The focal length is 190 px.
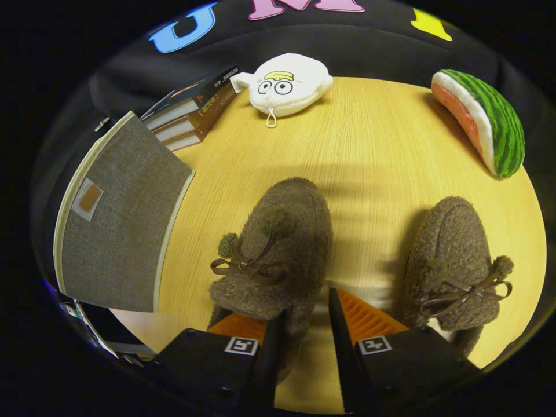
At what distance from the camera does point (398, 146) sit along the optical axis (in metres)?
0.227

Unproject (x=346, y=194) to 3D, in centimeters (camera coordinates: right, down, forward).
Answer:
(8.1, -2.0, 21.6)

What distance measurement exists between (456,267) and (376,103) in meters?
0.369

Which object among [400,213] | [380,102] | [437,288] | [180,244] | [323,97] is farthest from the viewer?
[323,97]

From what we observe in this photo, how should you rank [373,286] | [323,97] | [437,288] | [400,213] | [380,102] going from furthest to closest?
[323,97]
[380,102]
[400,213]
[373,286]
[437,288]

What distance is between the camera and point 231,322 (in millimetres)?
89

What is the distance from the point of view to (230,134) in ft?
1.159

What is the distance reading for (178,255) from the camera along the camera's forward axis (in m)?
0.244

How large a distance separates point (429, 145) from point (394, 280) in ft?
0.792

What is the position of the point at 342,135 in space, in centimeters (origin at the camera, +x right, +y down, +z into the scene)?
(9.7, -13.3, 26.7)

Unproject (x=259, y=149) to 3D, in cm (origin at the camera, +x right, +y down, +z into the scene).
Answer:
(-3.4, -11.2, 30.1)

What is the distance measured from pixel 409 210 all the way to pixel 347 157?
118mm

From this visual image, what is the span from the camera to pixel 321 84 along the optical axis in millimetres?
266

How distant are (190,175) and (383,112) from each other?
375mm

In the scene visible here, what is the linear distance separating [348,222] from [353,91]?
14.45 inches

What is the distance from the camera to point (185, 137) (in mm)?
345

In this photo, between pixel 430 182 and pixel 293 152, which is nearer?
pixel 430 182

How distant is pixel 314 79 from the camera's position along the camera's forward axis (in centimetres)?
25.7

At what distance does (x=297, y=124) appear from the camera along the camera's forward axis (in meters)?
0.309

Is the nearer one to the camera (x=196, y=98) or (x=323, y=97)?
(x=196, y=98)

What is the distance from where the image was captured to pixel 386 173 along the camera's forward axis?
0.698 ft

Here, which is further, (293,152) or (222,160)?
(222,160)

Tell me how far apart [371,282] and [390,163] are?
0.590 feet
